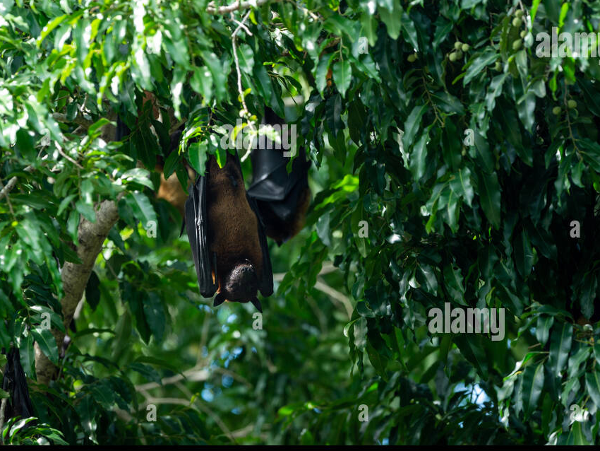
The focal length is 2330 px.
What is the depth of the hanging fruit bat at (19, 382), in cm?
900.0
